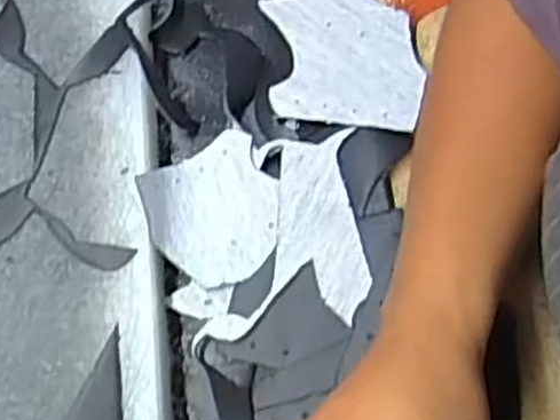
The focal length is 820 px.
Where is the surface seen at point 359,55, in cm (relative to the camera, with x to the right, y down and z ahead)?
(5.2, -10.2, 53.4)

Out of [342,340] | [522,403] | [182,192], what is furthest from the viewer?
[182,192]

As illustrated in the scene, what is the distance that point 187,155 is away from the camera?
553 mm

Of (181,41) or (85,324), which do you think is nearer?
(85,324)

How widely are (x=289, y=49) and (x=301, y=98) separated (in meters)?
0.049

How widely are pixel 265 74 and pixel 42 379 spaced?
9.35 inches

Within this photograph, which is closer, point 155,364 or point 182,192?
point 155,364

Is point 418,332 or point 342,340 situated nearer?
point 418,332

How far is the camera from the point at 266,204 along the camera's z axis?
1.726ft

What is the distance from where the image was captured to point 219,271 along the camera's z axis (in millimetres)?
514

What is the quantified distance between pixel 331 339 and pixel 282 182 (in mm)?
104

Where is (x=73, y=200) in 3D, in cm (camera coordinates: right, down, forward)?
(-12.5, -0.6, 51.3)

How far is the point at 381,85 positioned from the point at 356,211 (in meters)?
0.085

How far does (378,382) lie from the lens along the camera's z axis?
1.106 feet

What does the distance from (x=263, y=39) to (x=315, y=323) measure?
20.4 centimetres

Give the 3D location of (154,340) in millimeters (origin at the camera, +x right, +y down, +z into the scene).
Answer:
(-72, 74, 484)

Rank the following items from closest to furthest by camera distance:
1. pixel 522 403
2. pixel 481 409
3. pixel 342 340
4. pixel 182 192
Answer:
pixel 481 409 → pixel 522 403 → pixel 342 340 → pixel 182 192

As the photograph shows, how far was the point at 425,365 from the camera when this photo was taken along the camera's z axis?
0.338 m

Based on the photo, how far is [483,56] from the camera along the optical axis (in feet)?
1.319

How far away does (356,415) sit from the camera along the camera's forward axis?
13.04 inches

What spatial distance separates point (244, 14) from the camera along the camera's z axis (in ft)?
1.920

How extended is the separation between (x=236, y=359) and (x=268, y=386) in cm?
2.5

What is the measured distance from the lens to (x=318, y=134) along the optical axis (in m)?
0.525
